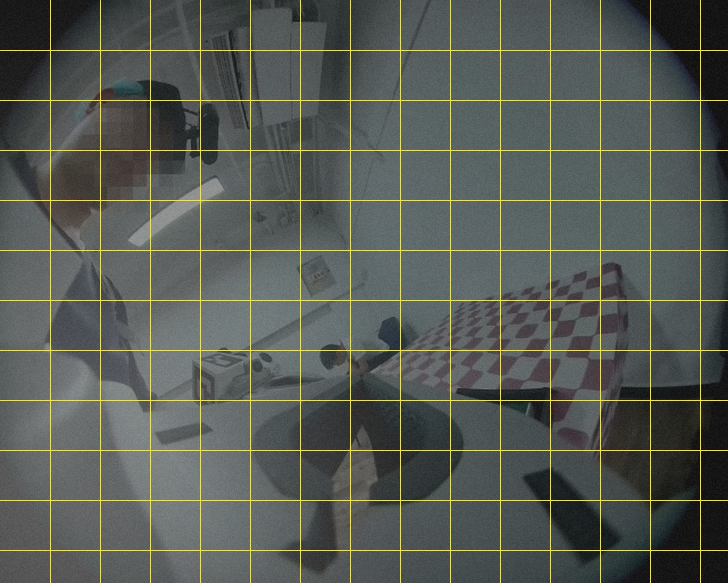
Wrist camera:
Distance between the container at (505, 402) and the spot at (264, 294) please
Approx. 293 cm.
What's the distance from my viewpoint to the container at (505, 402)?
Approx. 25 cm.
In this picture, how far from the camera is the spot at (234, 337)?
Approx. 228 cm.
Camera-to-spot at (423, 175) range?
Approx. 95 cm.
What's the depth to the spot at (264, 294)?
Approx. 250 cm.
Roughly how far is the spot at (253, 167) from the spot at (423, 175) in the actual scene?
Approx. 195 cm.
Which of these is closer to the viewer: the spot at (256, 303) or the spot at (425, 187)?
The spot at (425, 187).
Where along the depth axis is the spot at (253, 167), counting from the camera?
Approx. 158 cm.
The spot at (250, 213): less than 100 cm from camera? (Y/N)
N.
